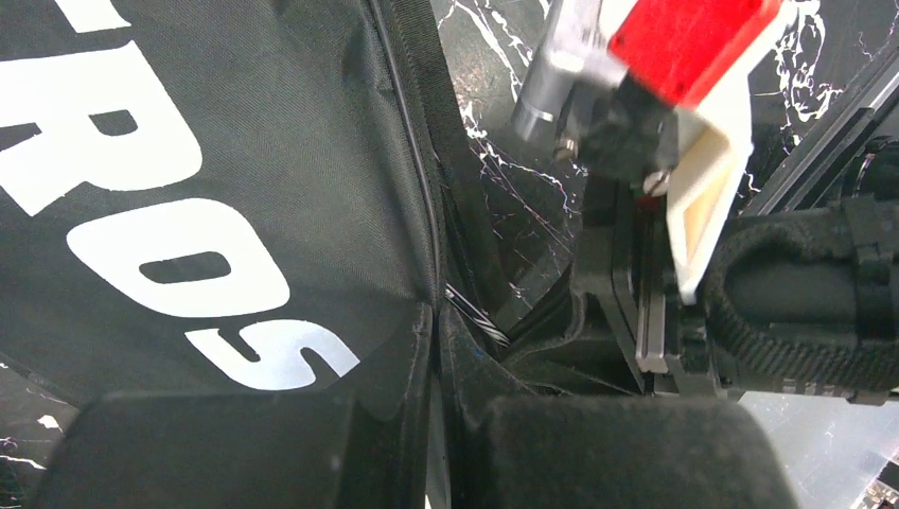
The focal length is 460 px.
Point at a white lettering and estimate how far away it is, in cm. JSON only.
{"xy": [173, 230], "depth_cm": 18.6}
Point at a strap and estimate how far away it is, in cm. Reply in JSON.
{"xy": [470, 227], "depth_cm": 24.2}
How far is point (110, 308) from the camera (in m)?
0.186
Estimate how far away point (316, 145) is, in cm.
19.6
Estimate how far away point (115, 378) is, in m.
0.196
